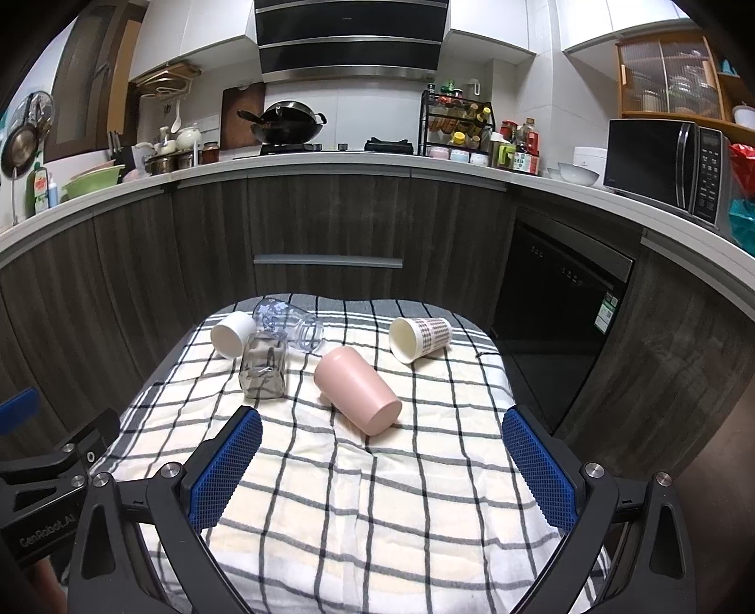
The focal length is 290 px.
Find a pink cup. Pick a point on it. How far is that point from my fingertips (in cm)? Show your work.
Where the fingertips would meet: at (384, 405), depth ≈ 12.9 cm
Pink cup: at (344, 376), depth ≈ 35.1 cm
Ahead = object depth − fingertip depth = 35.1 − 12.9 = 22.2 cm
Right of the fingertips ≈ -4.7 cm
Down from the fingertips ≈ 2.6 cm
Straight-line distance = √(ahead² + right² + down²) = √(22.2² + (-4.7)² + 2.6²) = 22.8 cm
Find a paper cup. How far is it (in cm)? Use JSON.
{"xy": [415, 337], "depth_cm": 43.9}
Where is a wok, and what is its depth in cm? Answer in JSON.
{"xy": [289, 122], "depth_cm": 93.5}
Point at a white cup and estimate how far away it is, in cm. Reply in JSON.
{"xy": [229, 335], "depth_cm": 42.2}
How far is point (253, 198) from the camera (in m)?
0.94
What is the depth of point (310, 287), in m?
1.13
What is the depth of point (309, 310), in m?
0.61
